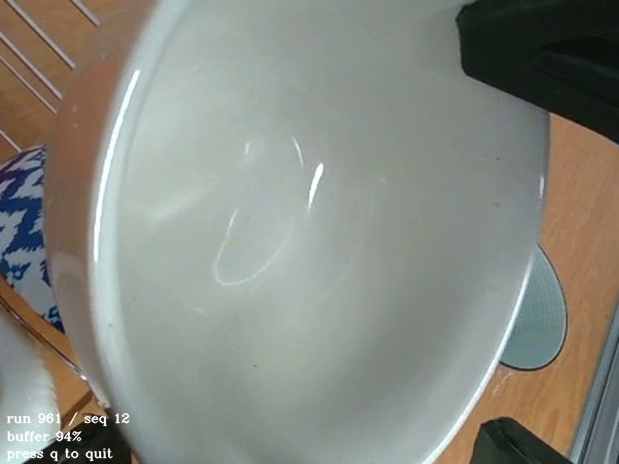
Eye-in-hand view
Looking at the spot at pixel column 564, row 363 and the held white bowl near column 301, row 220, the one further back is the spot at pixel column 564, row 363.
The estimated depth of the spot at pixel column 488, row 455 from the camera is 0.086 meters.
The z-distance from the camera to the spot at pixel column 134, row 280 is 0.117 meters.
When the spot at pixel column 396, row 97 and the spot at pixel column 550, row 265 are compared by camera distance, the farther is the spot at pixel column 550, row 265.
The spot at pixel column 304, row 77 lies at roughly 0.137 meters from the camera.
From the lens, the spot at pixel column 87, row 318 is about 0.068 meters away.
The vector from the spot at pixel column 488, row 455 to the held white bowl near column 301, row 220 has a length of 0.082 meters.
